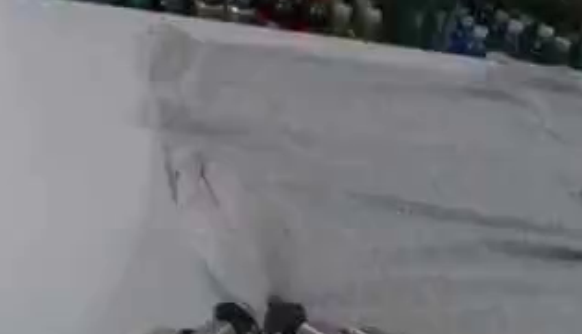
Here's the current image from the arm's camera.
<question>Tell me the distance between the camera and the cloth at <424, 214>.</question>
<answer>Approx. 34.0 cm.</answer>
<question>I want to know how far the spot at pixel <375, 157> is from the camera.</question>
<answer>Approx. 38.2 cm.</answer>
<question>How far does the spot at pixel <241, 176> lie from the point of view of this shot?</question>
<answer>Approx. 32.4 cm.</answer>
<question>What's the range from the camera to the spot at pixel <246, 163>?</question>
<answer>Approx. 33.7 cm.</answer>
